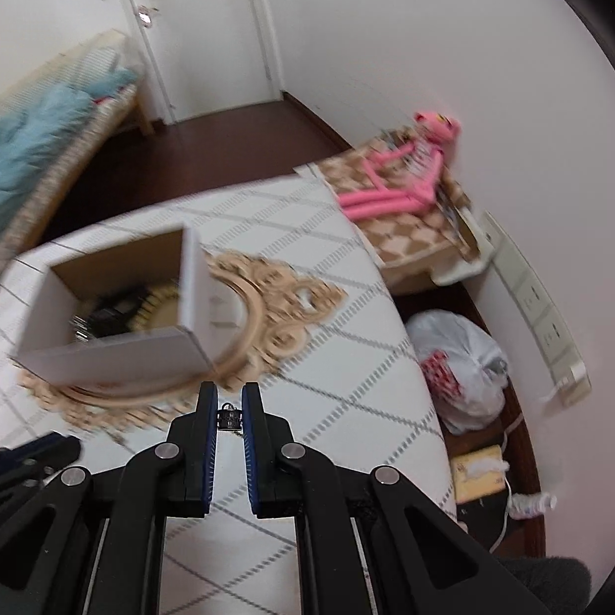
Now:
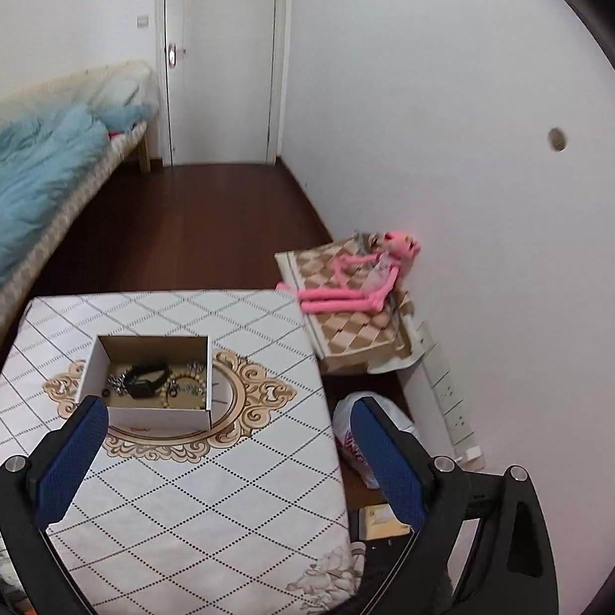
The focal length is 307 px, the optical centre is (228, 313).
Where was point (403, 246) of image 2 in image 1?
[439, 126]
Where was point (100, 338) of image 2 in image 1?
[53, 270]
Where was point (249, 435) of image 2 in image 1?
[276, 371]
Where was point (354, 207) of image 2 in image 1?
[373, 109]
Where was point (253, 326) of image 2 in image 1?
[270, 219]
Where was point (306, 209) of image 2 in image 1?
[324, 133]
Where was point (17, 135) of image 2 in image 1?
[3, 130]
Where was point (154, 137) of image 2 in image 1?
[148, 99]
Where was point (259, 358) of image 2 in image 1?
[282, 256]
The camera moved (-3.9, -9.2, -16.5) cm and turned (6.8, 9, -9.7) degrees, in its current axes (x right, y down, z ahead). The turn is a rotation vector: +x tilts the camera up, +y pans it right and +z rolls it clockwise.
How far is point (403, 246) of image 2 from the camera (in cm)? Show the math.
Match in image 1: (439, 126)
Lens distortion: too large to triangulate
Depth by eye ~ 74.4 cm
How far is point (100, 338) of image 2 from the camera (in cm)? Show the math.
Match in image 1: (53, 270)
Lens distortion: too large to triangulate
Depth by eye ~ 44.1 cm
